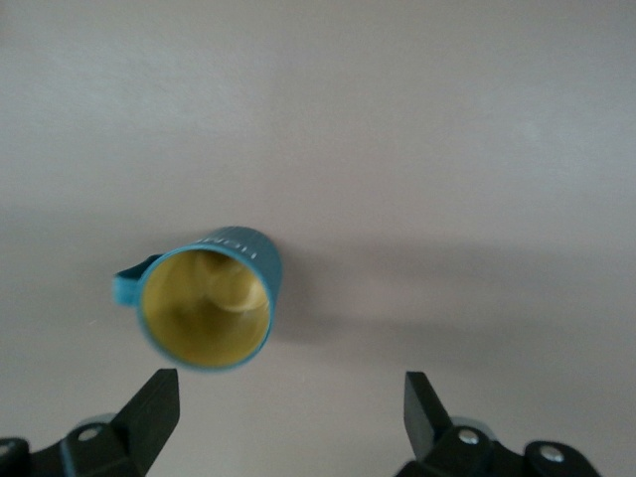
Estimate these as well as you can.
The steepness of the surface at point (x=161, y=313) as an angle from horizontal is 82°.
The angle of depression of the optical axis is 79°.
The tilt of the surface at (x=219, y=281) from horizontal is 3°.
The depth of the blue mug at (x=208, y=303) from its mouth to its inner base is 8 centimeters.
